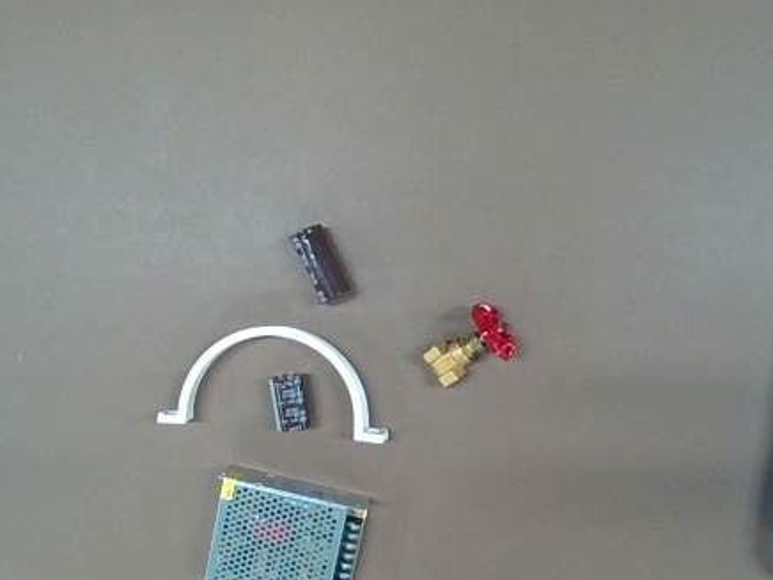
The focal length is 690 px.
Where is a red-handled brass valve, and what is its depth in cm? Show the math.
Pixel: (449, 357)
Edge pixels: (432, 366), (505, 324)
Span in pixels = √((505 − 432)² + (366 − 324)²) = 84 px
True span ≈ 7.0 cm
Distance = focal length × true span ÷ span in pixels = 690 × 7.0 ÷ 84 = 57.5 cm
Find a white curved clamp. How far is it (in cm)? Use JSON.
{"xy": [366, 433], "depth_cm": 58.7}
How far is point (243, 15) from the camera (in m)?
0.565
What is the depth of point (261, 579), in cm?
60.3
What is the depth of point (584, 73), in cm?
56.0
